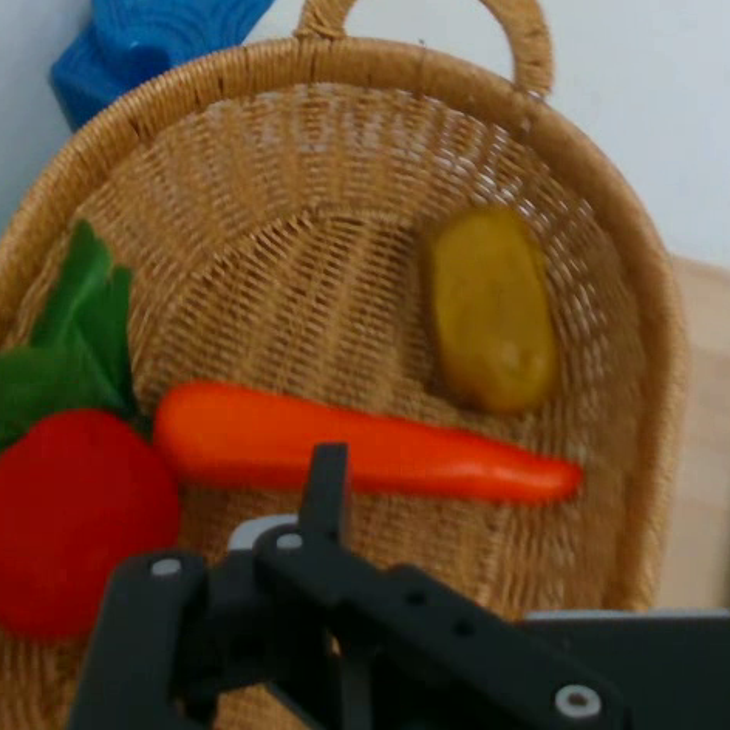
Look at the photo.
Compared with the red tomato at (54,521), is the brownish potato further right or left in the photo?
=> right
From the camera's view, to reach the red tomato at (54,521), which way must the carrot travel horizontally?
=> left
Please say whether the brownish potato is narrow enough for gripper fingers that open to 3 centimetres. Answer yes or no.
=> No.
